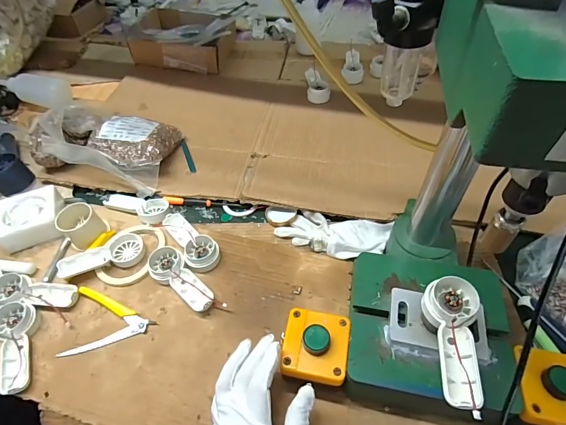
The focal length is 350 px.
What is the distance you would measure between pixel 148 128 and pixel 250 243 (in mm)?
280

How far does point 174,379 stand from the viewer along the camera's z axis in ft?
1.341

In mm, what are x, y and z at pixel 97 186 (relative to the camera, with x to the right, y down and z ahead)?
(-309, -44, 593)

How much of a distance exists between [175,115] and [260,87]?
0.203 metres

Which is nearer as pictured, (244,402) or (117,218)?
(244,402)

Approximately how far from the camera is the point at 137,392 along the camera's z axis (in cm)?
40.2

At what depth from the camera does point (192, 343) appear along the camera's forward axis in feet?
1.424

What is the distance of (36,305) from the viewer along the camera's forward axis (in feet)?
1.524

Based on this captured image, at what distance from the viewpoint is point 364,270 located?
42.7cm

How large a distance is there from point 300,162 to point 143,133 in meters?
0.272

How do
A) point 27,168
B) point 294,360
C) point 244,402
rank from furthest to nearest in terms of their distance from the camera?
point 27,168 > point 294,360 > point 244,402

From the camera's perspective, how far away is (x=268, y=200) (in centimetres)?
55.2

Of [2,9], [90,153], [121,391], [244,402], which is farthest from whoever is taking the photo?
[2,9]

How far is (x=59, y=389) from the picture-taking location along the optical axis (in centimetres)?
41.2

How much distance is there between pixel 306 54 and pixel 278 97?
0.660ft

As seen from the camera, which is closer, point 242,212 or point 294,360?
point 294,360

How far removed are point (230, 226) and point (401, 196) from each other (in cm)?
26.7

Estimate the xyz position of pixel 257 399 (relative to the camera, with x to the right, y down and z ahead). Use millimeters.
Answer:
(-23, 170, 321)

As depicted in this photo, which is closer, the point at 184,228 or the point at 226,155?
the point at 184,228

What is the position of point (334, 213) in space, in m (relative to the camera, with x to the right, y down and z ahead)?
(0.078, 0.002, 0.530)

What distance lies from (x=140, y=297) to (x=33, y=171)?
0.332 m

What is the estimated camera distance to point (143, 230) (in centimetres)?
53.4

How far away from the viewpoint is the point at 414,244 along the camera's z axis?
1.450ft
